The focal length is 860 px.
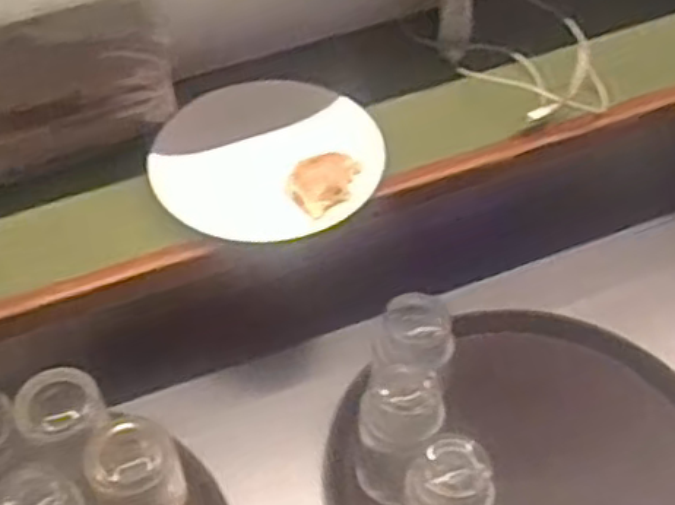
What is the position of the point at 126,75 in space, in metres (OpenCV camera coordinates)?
(-0.186, -0.156, 0.752)

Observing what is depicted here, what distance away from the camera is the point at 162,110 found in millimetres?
760

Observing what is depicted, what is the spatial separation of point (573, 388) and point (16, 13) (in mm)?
569

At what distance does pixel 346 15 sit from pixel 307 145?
241 mm

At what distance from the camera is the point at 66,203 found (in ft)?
2.506

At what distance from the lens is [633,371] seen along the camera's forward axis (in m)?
0.807

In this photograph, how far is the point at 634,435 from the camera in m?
0.794

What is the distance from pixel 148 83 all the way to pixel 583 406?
1.598ft

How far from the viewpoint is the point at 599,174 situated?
138.6 centimetres

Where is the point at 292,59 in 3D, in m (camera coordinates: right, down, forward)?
(-0.052, -0.215, 0.972)

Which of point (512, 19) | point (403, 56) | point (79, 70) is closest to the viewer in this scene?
point (79, 70)

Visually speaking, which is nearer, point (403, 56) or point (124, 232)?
point (124, 232)

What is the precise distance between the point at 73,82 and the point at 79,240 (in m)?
0.140

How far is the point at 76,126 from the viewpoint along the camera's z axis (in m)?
0.754

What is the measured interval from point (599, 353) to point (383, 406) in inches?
9.35

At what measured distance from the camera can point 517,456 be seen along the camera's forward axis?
801mm

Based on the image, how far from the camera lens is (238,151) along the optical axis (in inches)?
29.63

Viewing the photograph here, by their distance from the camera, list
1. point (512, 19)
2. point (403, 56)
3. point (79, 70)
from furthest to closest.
1. point (512, 19)
2. point (403, 56)
3. point (79, 70)

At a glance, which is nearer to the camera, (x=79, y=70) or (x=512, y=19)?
(x=79, y=70)

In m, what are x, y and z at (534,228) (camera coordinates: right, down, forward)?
(0.310, -0.037, 1.423)

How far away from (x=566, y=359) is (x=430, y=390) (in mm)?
183

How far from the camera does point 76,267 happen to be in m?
0.773

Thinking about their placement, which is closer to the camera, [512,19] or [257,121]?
[257,121]
